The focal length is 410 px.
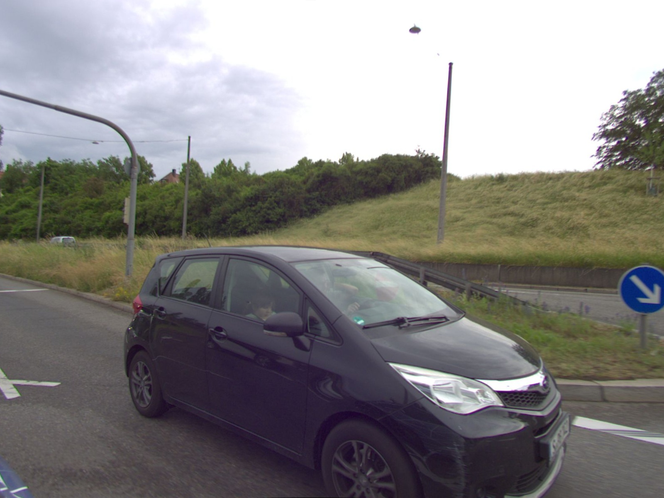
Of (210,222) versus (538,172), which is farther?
(210,222)

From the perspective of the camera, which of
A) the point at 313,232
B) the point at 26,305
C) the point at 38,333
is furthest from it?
the point at 313,232

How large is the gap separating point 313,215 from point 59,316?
99.5 ft

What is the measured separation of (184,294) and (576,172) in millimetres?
37302

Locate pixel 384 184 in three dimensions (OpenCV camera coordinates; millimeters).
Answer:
(4847, -5867, 38976)

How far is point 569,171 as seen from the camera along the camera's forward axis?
35.5 metres

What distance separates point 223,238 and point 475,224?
77.6 feet

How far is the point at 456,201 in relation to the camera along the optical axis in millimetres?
32435

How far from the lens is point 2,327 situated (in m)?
8.67

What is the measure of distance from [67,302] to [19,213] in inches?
2749

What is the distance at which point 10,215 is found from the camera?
215 feet

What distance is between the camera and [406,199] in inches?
1428

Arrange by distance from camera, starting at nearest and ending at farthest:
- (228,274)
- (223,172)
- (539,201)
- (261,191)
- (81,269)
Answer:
1. (228,274)
2. (81,269)
3. (539,201)
4. (261,191)
5. (223,172)

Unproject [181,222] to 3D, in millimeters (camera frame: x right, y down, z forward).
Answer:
(-15689, -2732, 42481)

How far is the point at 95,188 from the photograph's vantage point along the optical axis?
205 feet

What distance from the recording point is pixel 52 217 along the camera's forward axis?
193 ft

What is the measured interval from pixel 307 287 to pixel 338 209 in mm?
34670

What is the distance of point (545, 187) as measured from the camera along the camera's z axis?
3104 centimetres

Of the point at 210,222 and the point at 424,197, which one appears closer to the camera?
the point at 424,197

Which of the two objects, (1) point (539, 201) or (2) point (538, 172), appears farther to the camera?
(2) point (538, 172)

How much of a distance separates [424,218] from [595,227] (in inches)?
409

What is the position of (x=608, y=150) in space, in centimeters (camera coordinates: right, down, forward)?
(2412, -837, 3734)

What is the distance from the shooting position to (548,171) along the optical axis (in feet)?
114
